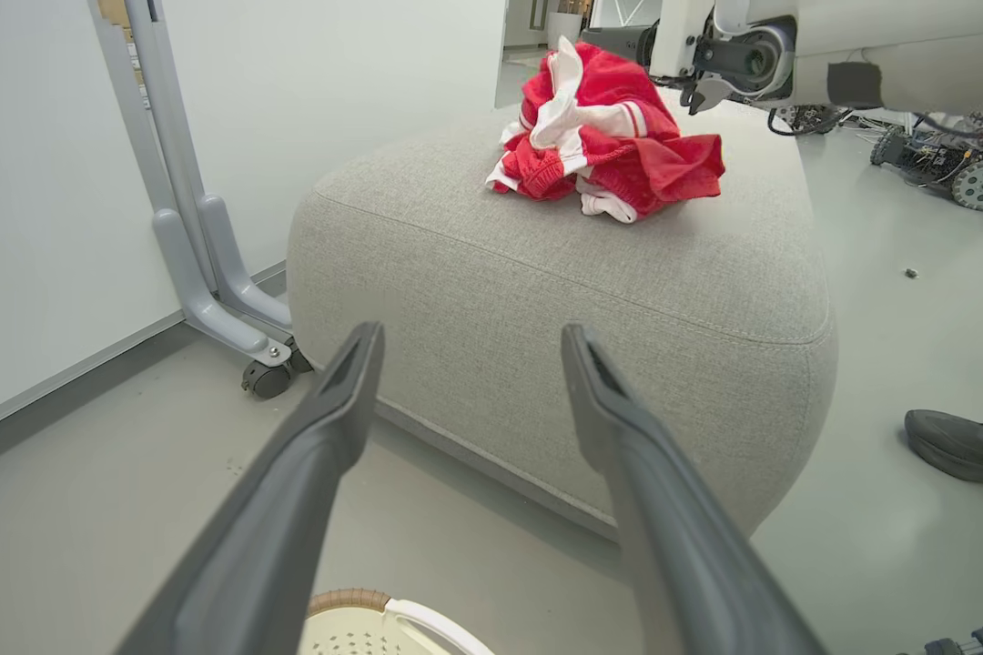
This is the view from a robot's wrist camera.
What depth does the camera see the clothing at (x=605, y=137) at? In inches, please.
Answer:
Around 15.2in.
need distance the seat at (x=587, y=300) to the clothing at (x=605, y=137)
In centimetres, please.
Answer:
Looks like 14.9cm.
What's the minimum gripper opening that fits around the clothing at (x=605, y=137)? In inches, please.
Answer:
Something like 5.5in.
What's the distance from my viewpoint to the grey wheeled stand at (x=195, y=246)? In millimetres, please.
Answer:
About 662mm from the camera.
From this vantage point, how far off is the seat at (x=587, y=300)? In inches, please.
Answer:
About 14.0in from the camera.
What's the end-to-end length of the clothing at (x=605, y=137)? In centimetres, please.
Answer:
Looks like 19.8cm.
